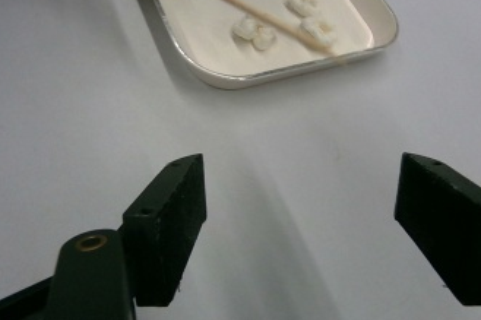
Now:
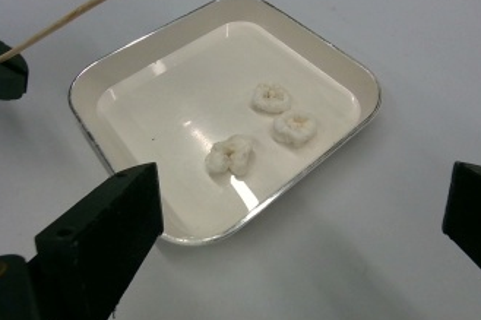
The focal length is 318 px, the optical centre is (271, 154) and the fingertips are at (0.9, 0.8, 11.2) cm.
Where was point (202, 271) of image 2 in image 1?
[204, 106]
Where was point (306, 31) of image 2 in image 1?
out of view
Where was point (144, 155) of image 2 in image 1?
[175, 1]
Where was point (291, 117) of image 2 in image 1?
[318, 22]
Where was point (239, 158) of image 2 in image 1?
[266, 32]
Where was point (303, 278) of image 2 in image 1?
[287, 143]
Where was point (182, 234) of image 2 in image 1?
[194, 62]
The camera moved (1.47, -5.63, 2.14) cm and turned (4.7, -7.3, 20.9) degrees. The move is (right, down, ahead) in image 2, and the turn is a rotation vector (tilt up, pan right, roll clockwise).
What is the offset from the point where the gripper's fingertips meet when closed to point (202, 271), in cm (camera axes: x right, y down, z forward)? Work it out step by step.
Match in image 1: (204, 106)
Lens distortion: small
Corrected for the turn = (204, 106) rotated by (-4.7, 7.3, -20.9) degrees = (237, 152)
Parallax in y = 152 - 271 = -119 px
Pixels from centre = 152 - 154 = -2 px
Depth = (focal length * move down - pixels from centre * move ahead) / parallax = (318 * (-5.63) - (-2) * 2.14) / (-119) = (-1790.34 - (-4.28)) / (-119) = -1786.06 / (-119) = 15.0 cm
Right of the camera = (x - centre x) * depth / focal length = (202 - 271) * 15.0 / 318 = -3.3 cm
Down from the camera = (y - centre y) * depth / focal length = (271 - 154) * 15.0 / 318 = 5.5 cm
From the fingertips = (right, down, depth) - fingertips = (-3.3, 5.5, 15.0) - (0.9, 0.8, 11.2) = (-4.2, 4.7, 3.8) cm
Between the fingers? no
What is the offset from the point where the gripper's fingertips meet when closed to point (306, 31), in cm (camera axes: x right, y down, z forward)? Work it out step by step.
Match in image 1: out of view, so can't triangulate
Depth: about 21.3 cm
Right of the camera = (x - centre x) * depth / focal length = (306 - 271) * 21.3 / 318 = 2.3 cm
Down from the camera = (y - centre y) * depth / focal length = (31 - 154) * 21.3 / 318 = -8.2 cm
From the fingertips = (right, down, depth) - fingertips = (2.3, -8.2, 21.3) - (0.9, 0.8, 11.2) = (1.4, -9.0, 10.1) cm
Between the fingers? no
